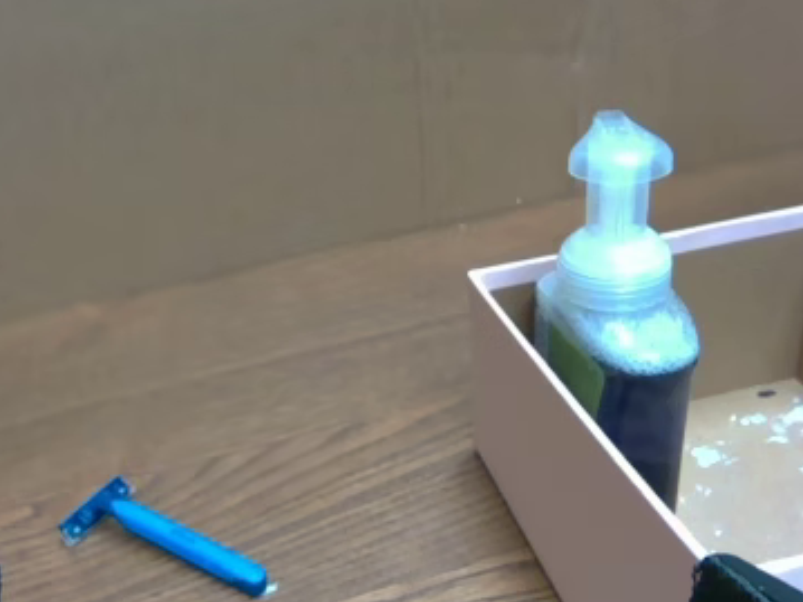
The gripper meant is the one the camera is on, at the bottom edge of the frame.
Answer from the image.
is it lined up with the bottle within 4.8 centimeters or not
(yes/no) no
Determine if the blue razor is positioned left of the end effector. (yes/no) yes
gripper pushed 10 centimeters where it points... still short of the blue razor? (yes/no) yes
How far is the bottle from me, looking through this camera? Approximately 27.1 centimeters.
